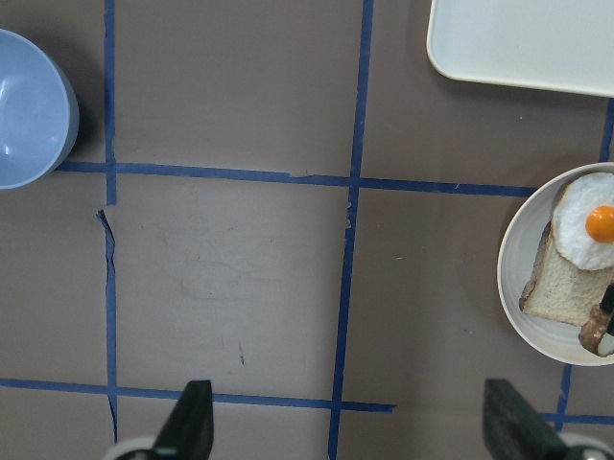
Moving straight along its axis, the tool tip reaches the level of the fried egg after 258 millimeters.
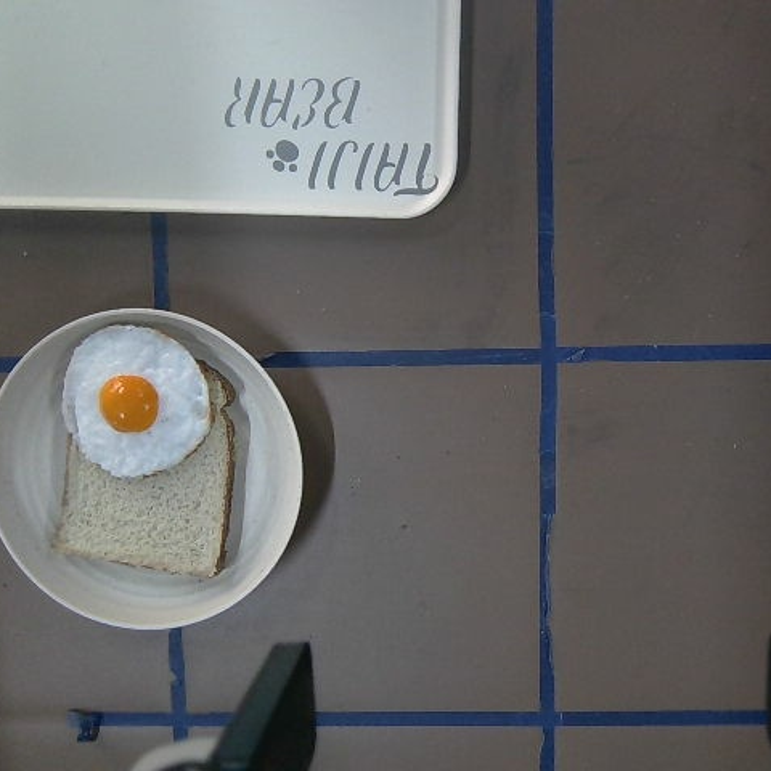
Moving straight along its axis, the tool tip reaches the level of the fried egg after 289 millimeters.
